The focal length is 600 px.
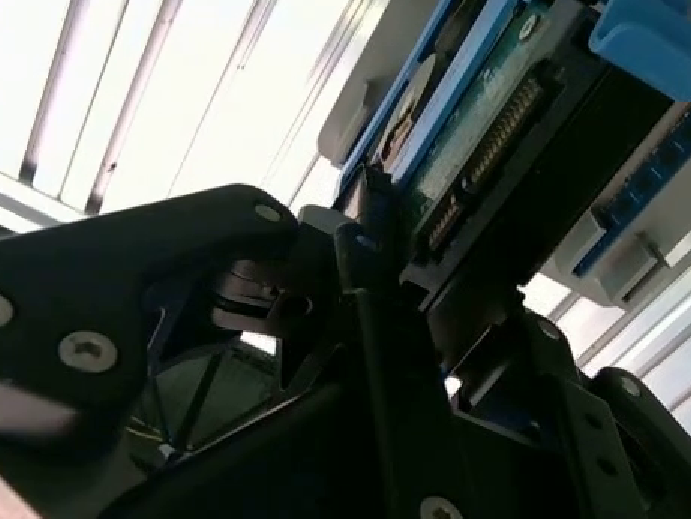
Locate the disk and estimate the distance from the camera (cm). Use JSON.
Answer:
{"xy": [507, 134], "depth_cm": 11.1}

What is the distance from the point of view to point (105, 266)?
3.29 inches

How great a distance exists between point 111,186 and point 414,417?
1.063ft

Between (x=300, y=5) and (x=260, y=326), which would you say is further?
(x=300, y=5)

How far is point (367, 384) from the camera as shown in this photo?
79mm

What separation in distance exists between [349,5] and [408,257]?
208 mm

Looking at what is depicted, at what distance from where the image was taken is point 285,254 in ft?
0.367

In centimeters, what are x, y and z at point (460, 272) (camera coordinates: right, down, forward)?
(2.4, 0.3, 12.2)

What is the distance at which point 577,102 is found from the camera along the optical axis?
10.4 centimetres

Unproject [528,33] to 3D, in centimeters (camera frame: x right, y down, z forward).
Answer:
(3.7, -4.5, 11.8)

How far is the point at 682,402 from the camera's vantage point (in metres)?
0.402

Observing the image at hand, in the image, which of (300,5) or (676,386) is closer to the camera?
(300,5)

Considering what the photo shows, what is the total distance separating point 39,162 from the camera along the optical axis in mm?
355

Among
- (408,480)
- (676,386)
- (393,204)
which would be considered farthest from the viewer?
(676,386)

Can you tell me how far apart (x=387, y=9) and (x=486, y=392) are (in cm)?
22.2

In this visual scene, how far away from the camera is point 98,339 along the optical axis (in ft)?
0.238

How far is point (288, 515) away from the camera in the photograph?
0.215ft
